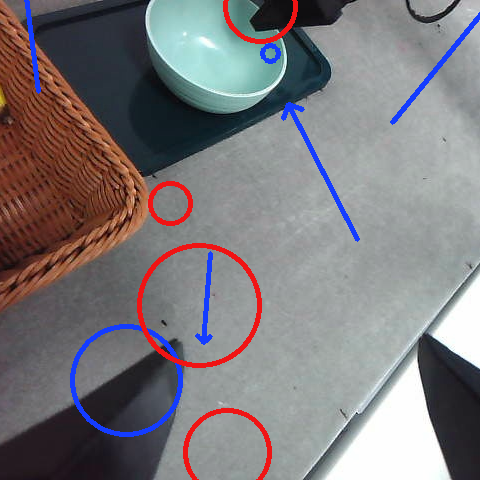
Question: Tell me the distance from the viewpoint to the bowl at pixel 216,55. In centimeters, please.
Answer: 44.1 centimetres.

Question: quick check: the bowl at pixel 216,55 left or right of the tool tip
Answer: Left.

